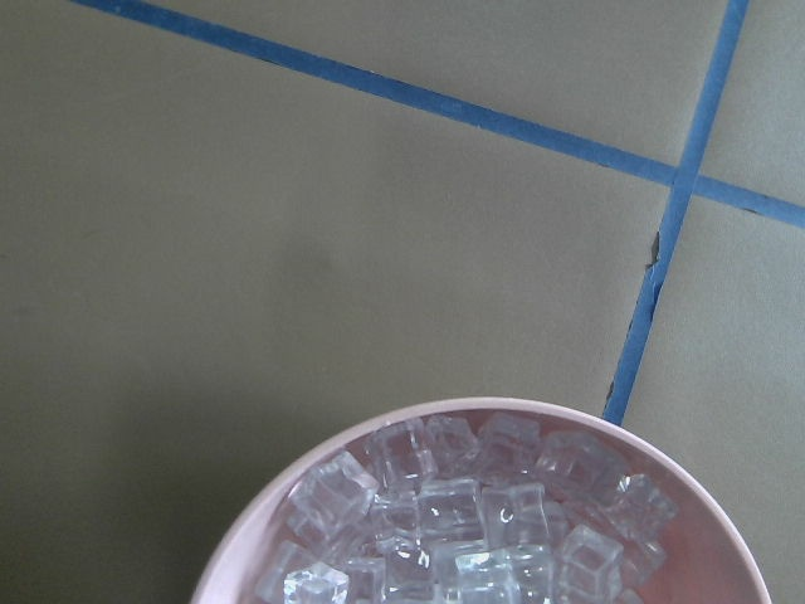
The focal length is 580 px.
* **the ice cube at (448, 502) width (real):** 2.3 cm
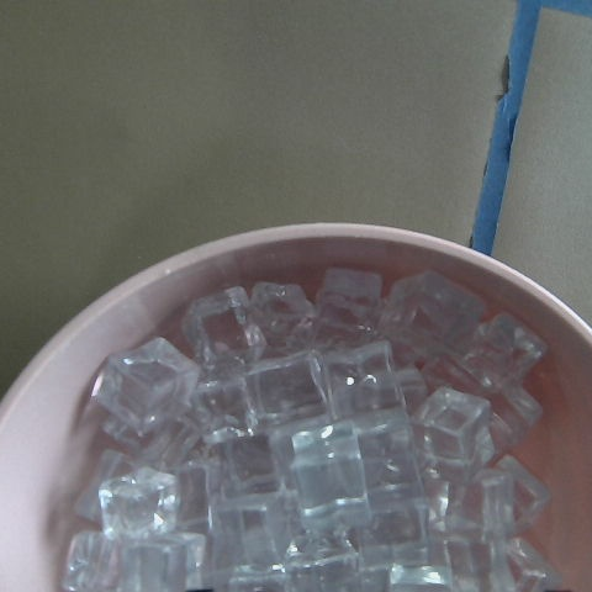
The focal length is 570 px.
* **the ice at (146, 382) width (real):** 2.9 cm
